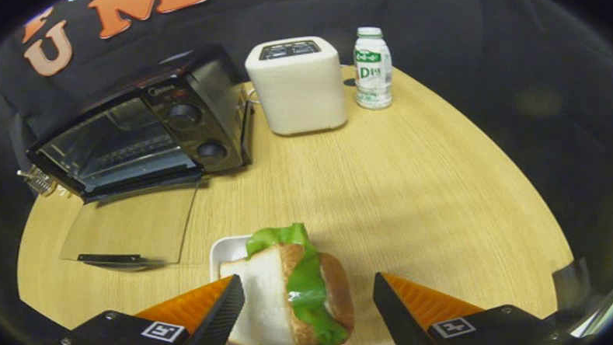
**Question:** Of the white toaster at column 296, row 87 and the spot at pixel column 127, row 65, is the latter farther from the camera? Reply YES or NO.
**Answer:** YES

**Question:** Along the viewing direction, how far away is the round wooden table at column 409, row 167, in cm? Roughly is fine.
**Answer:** The z-distance from the camera to the round wooden table at column 409, row 167 is 30 cm.

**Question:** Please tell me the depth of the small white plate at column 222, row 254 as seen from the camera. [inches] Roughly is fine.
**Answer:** The small white plate at column 222, row 254 lies at roughly 9 in from the camera.

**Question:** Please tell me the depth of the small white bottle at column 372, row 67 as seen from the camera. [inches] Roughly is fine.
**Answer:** From where the picture was taken, the small white bottle at column 372, row 67 is about 14 in away.

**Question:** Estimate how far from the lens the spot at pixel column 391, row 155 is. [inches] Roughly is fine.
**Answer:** The range from the camera to the spot at pixel column 391, row 155 is 13 in.

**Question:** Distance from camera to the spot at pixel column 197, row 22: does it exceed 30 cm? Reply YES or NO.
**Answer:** YES

